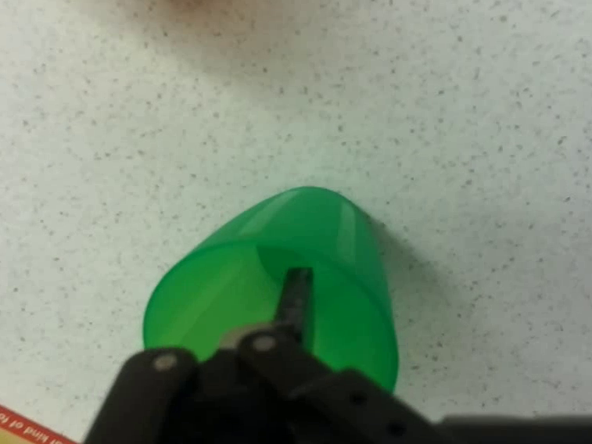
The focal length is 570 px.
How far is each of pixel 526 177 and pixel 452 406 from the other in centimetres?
11.5

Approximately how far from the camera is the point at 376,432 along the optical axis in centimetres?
8.4

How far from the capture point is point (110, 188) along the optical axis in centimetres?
25.1

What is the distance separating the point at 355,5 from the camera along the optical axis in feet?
0.66

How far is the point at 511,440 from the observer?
0.292 feet

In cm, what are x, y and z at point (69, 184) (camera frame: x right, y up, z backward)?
(-9.6, 1.6, -25.5)

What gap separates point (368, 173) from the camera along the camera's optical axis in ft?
0.74

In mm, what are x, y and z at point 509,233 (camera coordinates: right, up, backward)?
(85, -5, -222)

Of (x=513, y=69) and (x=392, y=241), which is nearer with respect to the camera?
(x=513, y=69)

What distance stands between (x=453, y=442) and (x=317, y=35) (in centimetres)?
16.3

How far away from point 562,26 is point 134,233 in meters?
0.19

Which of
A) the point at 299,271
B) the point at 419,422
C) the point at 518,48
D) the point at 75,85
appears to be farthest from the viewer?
the point at 75,85

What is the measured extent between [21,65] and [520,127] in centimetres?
19.5

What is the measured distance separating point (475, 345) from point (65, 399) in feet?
0.69

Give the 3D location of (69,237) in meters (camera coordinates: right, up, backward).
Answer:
(-0.100, -0.007, -0.266)

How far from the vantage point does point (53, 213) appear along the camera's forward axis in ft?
0.86

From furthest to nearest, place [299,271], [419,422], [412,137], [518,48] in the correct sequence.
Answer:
[412,137]
[518,48]
[299,271]
[419,422]

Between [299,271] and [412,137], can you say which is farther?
[412,137]

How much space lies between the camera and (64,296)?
280 millimetres

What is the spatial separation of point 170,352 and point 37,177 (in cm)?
17.2

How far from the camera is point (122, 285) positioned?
10.67 inches

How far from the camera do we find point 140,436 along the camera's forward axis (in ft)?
0.30

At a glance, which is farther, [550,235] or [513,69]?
[550,235]
